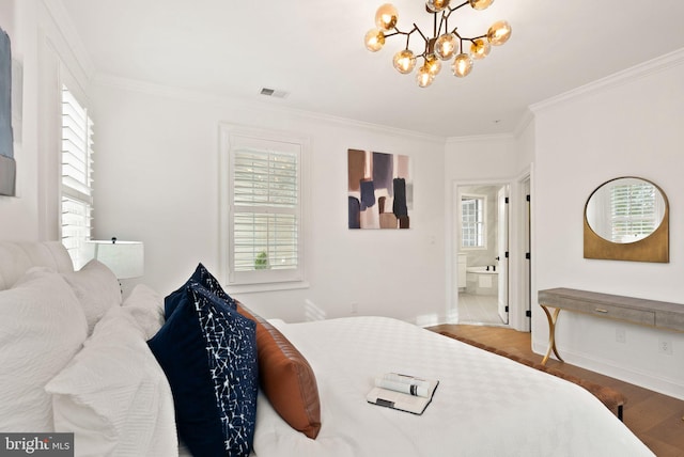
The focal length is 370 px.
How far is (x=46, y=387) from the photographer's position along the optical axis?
75 cm

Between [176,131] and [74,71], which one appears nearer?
[74,71]

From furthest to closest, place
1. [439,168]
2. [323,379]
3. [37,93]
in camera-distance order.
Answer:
[439,168], [37,93], [323,379]

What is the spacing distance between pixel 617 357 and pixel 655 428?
3.27 feet

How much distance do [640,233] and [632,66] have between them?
1.39 m

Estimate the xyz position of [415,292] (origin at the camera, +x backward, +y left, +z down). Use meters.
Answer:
(-4.94, -0.98, 0.85)

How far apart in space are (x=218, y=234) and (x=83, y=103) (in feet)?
5.02

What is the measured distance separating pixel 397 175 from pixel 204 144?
2.40 meters

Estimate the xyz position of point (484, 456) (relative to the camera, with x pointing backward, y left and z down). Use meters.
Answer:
(-1.18, -0.46, 0.73)

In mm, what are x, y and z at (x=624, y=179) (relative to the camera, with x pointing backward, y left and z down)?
(-3197, -2461, -423)

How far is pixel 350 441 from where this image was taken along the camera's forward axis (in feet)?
3.82

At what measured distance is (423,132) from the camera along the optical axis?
4.96 metres

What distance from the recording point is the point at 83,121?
9.37 ft

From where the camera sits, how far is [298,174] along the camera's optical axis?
4070 millimetres

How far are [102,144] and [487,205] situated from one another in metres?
7.01

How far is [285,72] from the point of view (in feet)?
10.2

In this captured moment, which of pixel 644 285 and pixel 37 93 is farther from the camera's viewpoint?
pixel 644 285

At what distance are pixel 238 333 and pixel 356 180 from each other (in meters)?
3.45

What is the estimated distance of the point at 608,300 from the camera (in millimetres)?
3049

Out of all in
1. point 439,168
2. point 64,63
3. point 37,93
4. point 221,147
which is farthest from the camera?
point 439,168

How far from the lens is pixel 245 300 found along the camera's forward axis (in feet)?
12.4

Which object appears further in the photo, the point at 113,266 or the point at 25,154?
the point at 113,266

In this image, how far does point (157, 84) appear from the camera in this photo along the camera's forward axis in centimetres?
334
